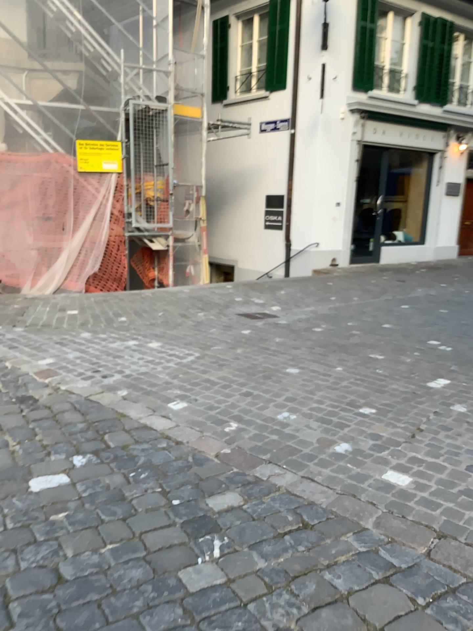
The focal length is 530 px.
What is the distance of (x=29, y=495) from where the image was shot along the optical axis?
2219 mm

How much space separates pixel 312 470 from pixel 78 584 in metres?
1.19

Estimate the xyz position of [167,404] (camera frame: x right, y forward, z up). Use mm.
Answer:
(-425, 3299, -597)

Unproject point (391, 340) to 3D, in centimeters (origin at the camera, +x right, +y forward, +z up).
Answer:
(146, 493, -29)

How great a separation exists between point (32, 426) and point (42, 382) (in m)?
0.76

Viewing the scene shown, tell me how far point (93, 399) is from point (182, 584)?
182 centimetres

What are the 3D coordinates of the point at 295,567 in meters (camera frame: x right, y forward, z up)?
(0.21, 1.81, -0.89)

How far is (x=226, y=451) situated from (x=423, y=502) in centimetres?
97

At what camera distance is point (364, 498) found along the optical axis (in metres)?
2.26

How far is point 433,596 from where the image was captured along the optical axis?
170 centimetres

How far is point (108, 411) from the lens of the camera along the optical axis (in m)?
3.16

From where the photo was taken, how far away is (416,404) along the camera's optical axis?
130 inches

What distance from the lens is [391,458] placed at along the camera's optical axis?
260 centimetres

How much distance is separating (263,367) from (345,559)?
2.25 metres

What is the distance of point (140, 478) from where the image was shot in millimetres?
2406

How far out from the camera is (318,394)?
3.49 m

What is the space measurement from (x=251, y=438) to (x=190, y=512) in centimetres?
75

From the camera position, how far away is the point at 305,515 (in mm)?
2139
